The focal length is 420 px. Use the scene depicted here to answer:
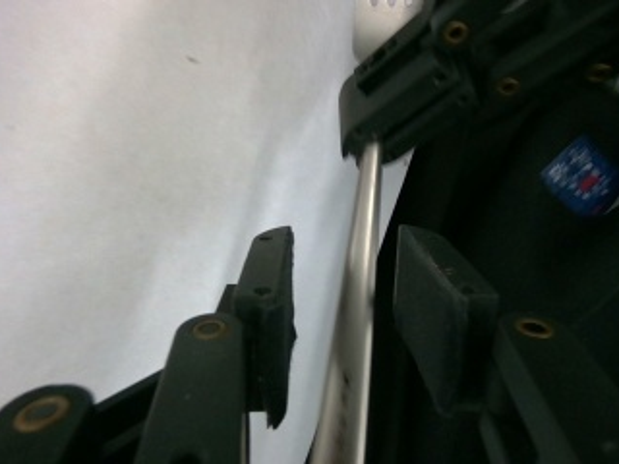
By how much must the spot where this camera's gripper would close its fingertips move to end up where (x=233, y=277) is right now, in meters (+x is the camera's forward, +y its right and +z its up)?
(0.048, -0.039, -0.010)

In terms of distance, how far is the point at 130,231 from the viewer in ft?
0.498

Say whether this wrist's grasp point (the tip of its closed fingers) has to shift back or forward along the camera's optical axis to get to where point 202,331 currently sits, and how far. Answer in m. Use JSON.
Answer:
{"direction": "back", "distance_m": 0.043}

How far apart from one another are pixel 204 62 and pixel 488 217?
6.17 inches

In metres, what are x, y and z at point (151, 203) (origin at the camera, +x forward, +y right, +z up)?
(0.154, -0.058, 0.010)

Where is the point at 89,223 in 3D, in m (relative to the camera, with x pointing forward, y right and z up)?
(0.148, -0.078, 0.003)

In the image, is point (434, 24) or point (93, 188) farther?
point (93, 188)

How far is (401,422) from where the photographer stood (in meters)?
0.219

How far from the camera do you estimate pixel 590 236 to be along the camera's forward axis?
21.0 centimetres

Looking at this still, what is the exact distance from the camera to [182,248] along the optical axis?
15.7 cm

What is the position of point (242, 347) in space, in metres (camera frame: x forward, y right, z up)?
(0.068, -0.011, -0.019)

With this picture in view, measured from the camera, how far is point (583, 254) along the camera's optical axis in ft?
0.684

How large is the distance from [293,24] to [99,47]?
0.075 metres

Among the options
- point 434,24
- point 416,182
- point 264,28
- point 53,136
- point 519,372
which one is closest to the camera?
point 519,372

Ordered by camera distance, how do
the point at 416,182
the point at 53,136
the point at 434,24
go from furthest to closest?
the point at 416,182 → the point at 53,136 → the point at 434,24

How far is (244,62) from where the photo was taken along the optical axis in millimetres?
166

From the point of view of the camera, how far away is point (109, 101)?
0.497 feet

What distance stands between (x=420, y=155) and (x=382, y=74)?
8.4cm

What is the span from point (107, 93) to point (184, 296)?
7.9 centimetres

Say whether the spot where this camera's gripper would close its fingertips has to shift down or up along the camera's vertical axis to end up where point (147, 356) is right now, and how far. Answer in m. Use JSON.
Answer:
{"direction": "down", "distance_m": 0.038}

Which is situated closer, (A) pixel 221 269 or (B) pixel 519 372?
(B) pixel 519 372

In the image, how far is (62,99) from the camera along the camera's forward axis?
0.483ft

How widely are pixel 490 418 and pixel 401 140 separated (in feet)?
0.260

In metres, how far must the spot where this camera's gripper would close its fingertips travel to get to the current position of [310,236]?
0.059

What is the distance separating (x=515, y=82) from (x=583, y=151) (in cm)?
13.3

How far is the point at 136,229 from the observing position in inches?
6.00
